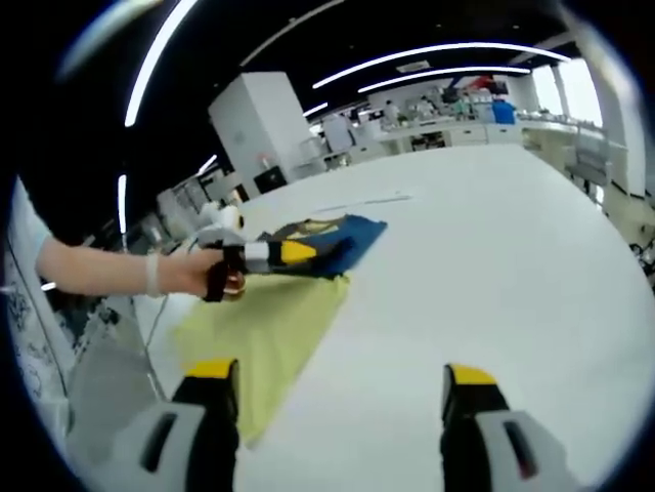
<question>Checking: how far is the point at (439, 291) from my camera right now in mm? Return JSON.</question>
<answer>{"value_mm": 218}</answer>
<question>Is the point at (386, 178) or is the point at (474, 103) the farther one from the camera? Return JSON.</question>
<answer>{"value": "point at (474, 103)"}</answer>
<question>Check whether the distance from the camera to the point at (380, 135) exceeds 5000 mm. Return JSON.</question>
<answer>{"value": false}</answer>
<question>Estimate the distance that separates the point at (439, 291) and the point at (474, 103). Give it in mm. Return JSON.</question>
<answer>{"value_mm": 5997}</answer>
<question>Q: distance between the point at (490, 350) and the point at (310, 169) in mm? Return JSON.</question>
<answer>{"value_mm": 3244}</answer>
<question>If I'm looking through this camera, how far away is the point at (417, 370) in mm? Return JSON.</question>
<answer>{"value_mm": 158}</answer>
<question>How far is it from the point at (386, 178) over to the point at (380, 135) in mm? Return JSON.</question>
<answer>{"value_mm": 2055}</answer>
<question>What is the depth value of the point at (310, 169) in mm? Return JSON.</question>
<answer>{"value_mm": 2971}</answer>
